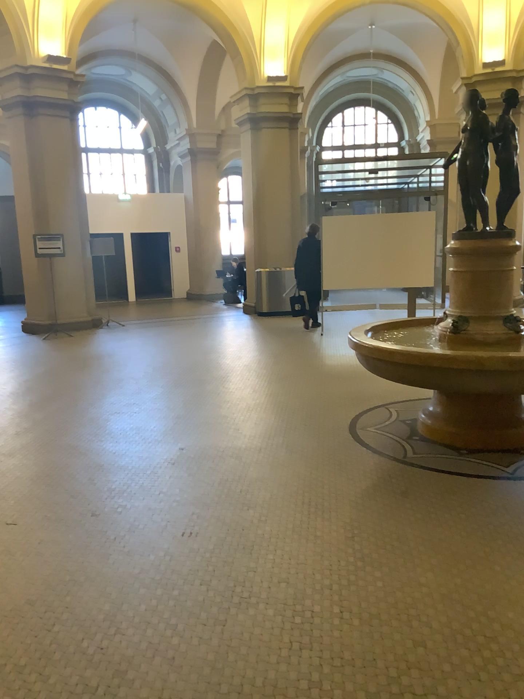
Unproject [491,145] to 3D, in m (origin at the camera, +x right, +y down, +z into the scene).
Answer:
(1.75, -1.49, 4.38)

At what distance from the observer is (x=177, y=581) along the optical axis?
2.65m

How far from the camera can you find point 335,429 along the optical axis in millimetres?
4691

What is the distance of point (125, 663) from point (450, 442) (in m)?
2.81

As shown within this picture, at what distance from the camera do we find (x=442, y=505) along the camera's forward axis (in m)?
3.33

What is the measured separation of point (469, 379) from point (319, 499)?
1.22 m

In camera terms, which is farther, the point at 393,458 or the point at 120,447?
the point at 120,447

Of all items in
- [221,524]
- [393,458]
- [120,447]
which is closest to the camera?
[221,524]

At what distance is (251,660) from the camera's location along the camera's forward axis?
2.14 metres

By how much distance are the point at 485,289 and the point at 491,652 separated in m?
2.72

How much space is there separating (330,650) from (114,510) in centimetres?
165

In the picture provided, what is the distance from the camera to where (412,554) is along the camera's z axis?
2820 millimetres

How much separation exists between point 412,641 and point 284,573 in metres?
0.68

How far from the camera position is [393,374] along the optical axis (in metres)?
4.04

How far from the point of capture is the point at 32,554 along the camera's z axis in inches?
115

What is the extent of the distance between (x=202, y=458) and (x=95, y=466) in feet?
2.44

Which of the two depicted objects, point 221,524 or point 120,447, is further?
point 120,447

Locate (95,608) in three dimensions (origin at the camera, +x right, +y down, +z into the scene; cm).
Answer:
(-70, 114, 246)

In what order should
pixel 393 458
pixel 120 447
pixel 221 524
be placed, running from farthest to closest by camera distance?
pixel 120 447 → pixel 393 458 → pixel 221 524

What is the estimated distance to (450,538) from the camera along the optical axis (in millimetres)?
2965

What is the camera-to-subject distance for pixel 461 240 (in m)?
4.28

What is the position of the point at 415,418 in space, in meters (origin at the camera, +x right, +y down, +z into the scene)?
(1.30, 0.64, 4.89)
